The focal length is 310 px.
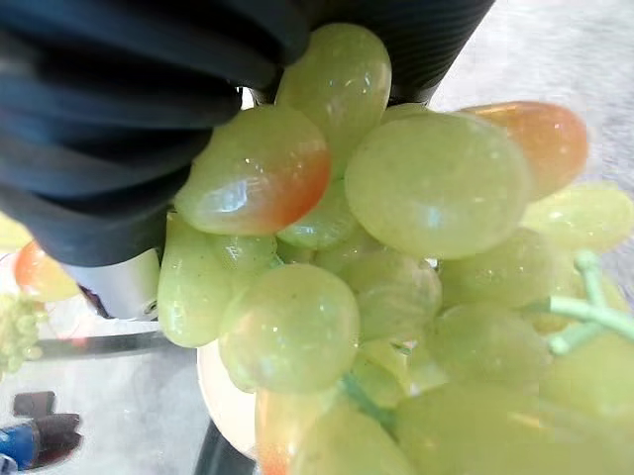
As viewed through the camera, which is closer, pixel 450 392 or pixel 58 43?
pixel 58 43

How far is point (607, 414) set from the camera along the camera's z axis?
0.253 ft

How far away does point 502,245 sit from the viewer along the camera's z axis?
80mm

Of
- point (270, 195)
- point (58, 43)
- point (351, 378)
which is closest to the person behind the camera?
point (58, 43)

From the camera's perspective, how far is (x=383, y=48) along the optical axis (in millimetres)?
68

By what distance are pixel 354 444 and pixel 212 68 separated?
8.0 cm

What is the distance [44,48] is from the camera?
0.131ft

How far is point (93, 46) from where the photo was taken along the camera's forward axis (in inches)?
1.69

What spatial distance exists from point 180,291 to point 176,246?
1.1 cm

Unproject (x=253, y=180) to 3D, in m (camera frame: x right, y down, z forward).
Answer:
(-0.010, -0.015, 0.062)

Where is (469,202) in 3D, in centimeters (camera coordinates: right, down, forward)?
(3.2, -1.0, 6.2)

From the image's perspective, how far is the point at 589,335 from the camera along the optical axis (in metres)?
0.09

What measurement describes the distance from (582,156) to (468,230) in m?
0.05

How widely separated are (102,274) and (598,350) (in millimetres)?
128

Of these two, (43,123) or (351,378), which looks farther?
(351,378)

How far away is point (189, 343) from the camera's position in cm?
8.2

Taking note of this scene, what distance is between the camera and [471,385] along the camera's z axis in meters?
0.08

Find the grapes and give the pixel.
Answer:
(397,244)
